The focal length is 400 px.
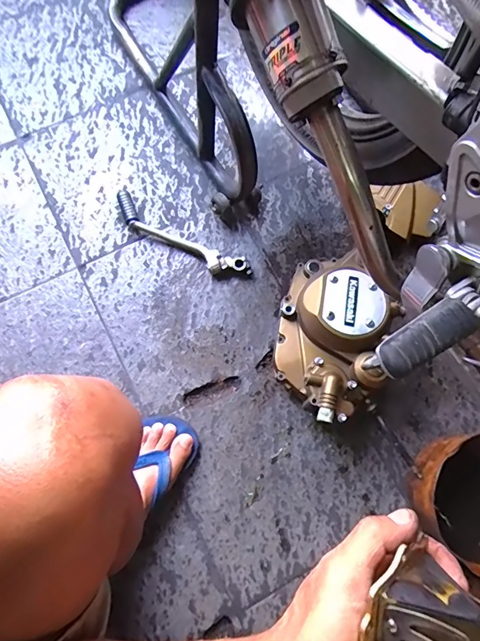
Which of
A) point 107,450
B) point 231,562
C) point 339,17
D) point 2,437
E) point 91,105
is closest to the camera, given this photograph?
point 2,437

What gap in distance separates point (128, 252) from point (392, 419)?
0.525 metres

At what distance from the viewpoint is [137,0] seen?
0.832m

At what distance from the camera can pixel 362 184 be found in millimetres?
374

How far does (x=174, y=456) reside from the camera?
0.586 meters

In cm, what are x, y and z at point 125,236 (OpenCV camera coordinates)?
(-20.4, -15.0, 71.5)

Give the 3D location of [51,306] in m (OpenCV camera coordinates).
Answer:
(-0.318, -0.023, 0.679)

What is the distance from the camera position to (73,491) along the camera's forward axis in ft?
0.645

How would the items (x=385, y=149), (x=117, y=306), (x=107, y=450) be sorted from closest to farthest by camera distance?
(x=107, y=450) → (x=385, y=149) → (x=117, y=306)

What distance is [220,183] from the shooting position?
0.704 metres

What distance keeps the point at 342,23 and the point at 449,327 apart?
273 mm

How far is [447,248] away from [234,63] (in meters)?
0.687

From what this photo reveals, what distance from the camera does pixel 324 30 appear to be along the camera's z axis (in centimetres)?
32.7

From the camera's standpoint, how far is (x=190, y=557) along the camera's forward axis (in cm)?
58.7

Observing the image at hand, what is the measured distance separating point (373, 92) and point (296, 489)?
0.530 metres

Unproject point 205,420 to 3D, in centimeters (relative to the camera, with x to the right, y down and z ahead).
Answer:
(-5.5, 15.9, 64.1)

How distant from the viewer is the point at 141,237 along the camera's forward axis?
711 mm

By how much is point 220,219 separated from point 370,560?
603mm

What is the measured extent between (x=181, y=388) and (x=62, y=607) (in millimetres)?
414

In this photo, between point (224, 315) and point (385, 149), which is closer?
point (385, 149)

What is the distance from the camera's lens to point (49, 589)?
0.224 m

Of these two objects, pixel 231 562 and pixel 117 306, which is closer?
pixel 231 562
